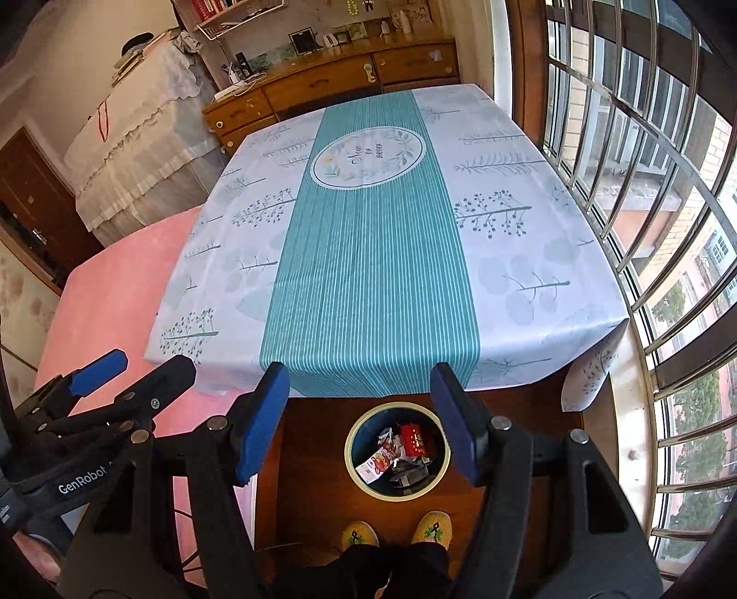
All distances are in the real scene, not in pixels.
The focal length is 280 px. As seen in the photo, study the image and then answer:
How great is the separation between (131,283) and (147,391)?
939 millimetres

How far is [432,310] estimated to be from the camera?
0.278 metres

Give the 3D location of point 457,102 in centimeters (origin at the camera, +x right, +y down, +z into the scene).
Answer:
(21.4, -41.9, 50.3)

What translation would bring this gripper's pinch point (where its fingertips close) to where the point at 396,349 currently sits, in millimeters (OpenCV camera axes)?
(33, 20, 137)

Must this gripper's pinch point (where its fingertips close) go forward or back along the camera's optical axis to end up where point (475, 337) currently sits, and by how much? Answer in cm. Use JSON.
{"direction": "forward", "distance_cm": 12.1}

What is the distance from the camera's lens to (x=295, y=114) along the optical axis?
1.095 meters

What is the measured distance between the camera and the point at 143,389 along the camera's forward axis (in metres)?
0.099

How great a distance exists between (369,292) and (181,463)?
260mm

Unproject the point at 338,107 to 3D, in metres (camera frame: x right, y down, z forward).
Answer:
(-0.057, -0.472, 0.622)

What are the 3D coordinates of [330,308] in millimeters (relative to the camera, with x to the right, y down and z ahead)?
(-34, 20, 311)

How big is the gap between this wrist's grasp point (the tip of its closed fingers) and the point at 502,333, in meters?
0.177

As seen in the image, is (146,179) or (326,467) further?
(146,179)

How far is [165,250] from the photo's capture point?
75.2 cm

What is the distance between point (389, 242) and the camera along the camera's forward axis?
338 millimetres

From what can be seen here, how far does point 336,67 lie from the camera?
0.892m

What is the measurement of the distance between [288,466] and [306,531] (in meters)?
0.255

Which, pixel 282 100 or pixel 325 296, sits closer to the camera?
pixel 325 296

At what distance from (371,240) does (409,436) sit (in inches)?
22.66

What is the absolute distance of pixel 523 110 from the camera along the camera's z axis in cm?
74.0

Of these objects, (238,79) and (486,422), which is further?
(238,79)

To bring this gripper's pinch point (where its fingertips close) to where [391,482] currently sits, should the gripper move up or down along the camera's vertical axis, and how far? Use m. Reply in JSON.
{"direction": "down", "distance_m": 0.493}

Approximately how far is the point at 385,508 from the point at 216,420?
893mm

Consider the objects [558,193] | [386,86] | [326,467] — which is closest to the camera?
[558,193]

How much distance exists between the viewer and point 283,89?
975 millimetres

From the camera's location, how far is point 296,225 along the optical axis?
402 millimetres

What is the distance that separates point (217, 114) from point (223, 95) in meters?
0.121

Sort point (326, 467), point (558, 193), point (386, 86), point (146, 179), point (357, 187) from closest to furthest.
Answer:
point (558, 193)
point (357, 187)
point (326, 467)
point (386, 86)
point (146, 179)
